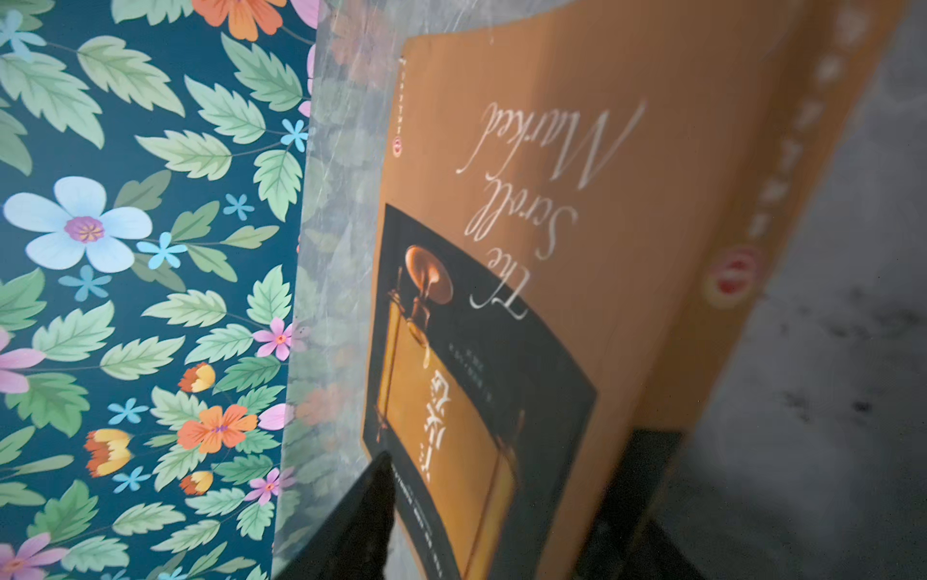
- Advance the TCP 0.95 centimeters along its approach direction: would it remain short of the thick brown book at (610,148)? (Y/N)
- Y.
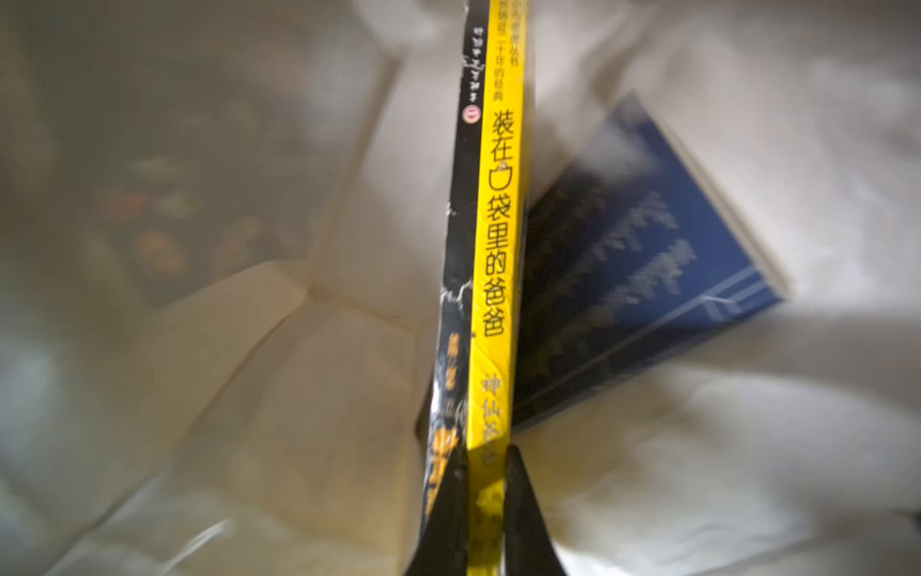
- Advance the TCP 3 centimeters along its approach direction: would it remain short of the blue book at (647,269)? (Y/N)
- Y.
